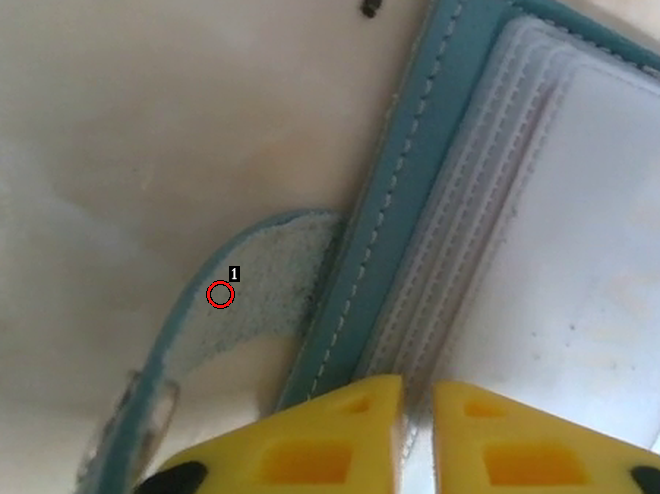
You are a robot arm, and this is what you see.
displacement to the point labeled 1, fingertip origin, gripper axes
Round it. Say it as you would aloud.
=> Three centimetres to the left / two centimetres up / zero centimetres back
